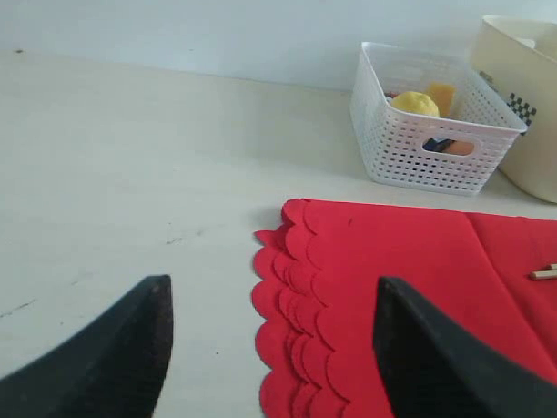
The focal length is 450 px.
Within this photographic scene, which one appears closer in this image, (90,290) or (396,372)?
(396,372)

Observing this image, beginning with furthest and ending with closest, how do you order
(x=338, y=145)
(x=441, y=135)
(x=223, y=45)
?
(x=223, y=45)
(x=338, y=145)
(x=441, y=135)

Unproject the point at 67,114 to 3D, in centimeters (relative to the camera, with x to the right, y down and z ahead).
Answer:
(-23.6, -10.6, 49.9)

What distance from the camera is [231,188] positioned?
17.34 inches

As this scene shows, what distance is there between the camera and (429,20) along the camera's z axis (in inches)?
24.46

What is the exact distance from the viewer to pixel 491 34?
54.3 centimetres

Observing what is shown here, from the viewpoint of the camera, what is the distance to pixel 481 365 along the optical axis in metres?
0.078

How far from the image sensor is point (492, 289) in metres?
0.381

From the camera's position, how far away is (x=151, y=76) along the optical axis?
0.610 m

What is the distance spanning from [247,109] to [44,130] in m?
0.239

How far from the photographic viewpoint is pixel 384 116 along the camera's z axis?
0.449 metres

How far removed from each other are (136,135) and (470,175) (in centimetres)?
36.4

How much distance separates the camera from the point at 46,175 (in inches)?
16.16

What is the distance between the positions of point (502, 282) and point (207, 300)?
248 mm

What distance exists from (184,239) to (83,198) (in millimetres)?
101

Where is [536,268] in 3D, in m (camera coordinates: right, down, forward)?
(0.231, 0.053, 0.411)

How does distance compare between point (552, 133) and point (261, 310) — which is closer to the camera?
point (261, 310)

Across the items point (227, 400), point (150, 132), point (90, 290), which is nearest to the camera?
point (227, 400)

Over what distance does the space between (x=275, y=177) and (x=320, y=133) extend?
0.127 meters

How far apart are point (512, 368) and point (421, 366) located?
18 mm

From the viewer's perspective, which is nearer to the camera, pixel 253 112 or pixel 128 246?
pixel 128 246

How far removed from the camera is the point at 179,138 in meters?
0.496

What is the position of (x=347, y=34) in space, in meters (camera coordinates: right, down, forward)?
(0.097, -0.246, 0.624)
